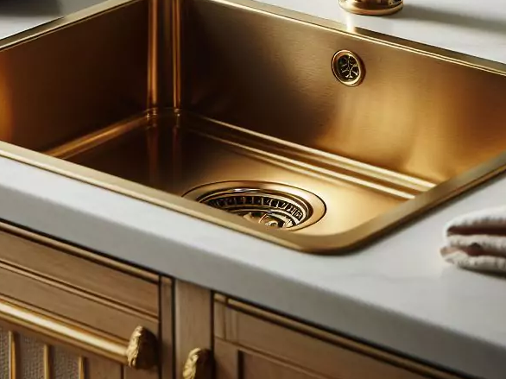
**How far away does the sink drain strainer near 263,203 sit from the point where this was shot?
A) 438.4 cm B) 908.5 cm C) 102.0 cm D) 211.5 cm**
D)

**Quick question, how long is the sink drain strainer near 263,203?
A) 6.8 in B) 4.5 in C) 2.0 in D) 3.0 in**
B)

